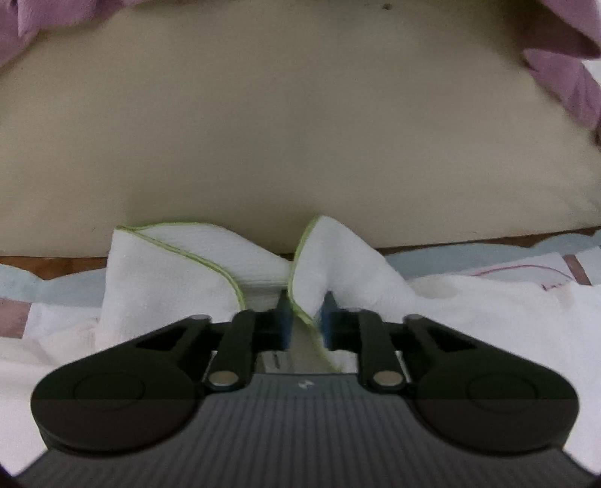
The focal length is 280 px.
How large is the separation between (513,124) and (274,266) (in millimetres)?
197

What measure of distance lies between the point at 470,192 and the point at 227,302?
0.195m

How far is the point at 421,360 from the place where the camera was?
0.070 metres

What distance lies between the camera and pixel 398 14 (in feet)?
0.321

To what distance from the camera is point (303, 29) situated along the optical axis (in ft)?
0.333

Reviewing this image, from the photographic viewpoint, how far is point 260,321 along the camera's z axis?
0.320 feet

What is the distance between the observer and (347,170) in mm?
164

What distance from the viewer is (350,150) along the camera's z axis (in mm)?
154

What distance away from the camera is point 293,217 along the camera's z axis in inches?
7.25

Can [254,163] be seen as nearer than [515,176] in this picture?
Yes

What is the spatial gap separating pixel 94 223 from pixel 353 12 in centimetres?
19.7

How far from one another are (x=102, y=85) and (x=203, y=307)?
13.2 cm

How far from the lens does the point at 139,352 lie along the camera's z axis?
0.065m

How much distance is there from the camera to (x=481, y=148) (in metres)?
0.164

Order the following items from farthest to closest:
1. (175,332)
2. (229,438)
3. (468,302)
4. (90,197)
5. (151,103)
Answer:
(468,302), (90,197), (151,103), (175,332), (229,438)

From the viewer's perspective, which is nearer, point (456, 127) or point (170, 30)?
point (170, 30)

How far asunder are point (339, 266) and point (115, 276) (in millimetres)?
139

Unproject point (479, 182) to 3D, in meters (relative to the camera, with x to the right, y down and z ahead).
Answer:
(0.140, -0.041, 0.189)

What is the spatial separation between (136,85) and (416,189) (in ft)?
0.592

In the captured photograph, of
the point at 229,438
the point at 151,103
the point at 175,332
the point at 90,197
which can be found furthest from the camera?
the point at 90,197

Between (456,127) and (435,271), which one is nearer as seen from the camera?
(456,127)

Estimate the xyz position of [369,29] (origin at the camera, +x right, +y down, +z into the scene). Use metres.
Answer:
(0.032, -0.095, 0.104)

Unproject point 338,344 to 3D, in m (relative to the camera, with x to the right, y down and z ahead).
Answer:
(0.014, 0.041, 0.100)
